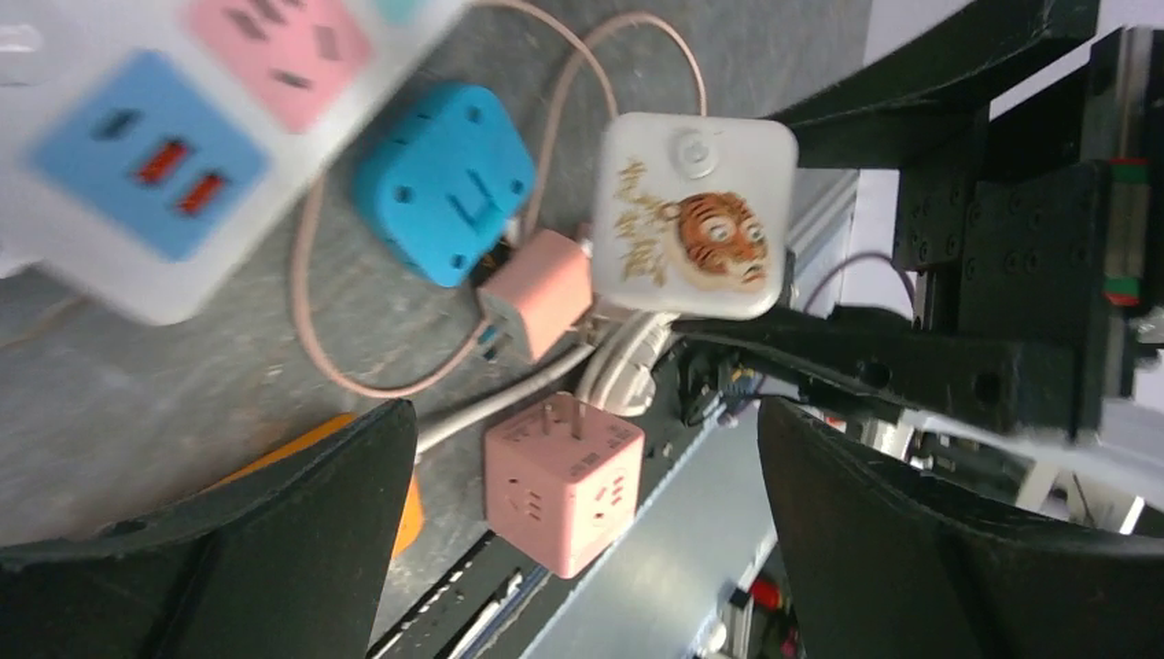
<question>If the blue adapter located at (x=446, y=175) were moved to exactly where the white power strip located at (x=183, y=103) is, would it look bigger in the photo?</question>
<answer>yes</answer>
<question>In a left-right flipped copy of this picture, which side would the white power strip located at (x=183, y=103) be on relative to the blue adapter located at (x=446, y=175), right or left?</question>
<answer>right</answer>
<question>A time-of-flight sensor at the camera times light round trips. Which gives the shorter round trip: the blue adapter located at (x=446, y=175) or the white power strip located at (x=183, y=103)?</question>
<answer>the white power strip</answer>
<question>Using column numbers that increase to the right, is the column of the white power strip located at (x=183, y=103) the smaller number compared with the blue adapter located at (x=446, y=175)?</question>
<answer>yes</answer>
